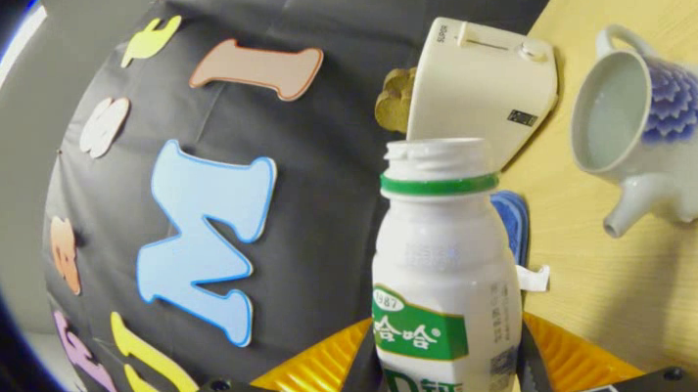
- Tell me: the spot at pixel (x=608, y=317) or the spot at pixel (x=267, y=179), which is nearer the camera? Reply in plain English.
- The closer one is the spot at pixel (x=608, y=317).
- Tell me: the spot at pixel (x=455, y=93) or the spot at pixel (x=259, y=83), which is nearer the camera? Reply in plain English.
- The closer one is the spot at pixel (x=455, y=93).
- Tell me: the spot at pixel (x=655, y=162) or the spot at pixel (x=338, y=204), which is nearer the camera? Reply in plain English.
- The closer one is the spot at pixel (x=655, y=162).
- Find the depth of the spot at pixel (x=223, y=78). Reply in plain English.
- 632 mm or so.
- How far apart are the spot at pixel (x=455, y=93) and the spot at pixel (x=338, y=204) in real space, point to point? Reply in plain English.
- 295 mm or so.
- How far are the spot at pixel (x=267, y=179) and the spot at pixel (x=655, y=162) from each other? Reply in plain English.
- I get 550 mm.
